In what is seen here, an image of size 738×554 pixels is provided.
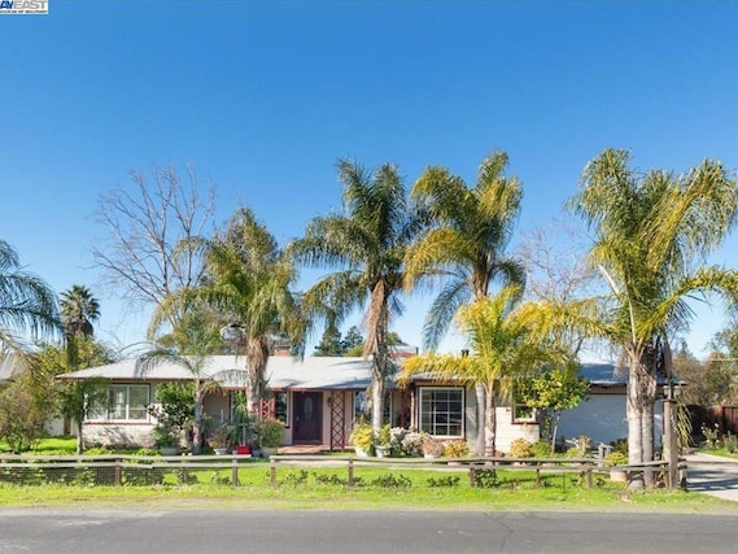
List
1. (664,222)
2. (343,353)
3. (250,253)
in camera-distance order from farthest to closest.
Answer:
(343,353) → (250,253) → (664,222)

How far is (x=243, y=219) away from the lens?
22.9m

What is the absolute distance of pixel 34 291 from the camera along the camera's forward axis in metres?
15.3

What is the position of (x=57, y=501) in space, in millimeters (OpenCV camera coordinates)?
(-5858, 4224, 13135)

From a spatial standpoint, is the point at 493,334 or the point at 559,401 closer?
the point at 493,334

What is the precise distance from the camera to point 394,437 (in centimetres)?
2141

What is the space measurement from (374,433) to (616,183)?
10171mm

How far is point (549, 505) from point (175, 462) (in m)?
8.55

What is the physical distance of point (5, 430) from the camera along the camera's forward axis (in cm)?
2142

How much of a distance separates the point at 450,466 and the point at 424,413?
360 inches

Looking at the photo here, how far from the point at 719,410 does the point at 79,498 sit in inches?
950

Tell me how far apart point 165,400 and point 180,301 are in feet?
12.0

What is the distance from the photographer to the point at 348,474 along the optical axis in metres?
15.4

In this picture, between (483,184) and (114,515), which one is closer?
(114,515)

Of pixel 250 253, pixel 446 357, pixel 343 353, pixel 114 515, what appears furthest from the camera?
pixel 343 353

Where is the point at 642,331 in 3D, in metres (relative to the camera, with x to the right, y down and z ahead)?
(5.75, 1.14, 14.45)

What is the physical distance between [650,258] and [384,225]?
8.33 meters

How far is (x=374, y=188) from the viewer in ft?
68.2

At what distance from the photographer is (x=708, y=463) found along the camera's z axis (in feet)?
68.5

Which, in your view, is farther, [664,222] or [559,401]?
[559,401]

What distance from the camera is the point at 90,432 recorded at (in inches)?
989

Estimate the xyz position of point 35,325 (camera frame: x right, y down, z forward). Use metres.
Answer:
(-7.19, 1.04, 15.07)

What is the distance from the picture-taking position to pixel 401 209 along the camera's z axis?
2099cm
